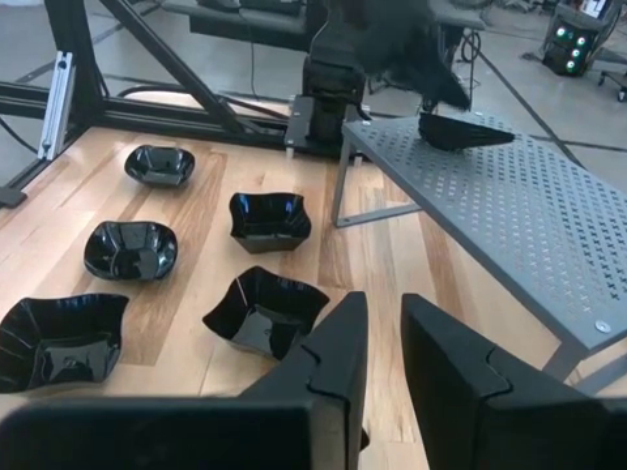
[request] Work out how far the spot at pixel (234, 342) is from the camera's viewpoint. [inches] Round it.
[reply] Estimated at 15 in.
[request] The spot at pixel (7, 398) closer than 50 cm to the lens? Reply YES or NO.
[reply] YES
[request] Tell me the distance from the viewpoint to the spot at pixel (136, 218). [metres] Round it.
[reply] The depth is 0.52 m.
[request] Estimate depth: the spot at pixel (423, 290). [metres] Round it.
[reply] About 0.47 m from the camera.
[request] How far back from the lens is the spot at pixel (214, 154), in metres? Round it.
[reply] Roughly 0.67 m.
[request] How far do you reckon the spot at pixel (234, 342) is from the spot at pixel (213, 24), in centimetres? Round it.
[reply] I get 105 cm.
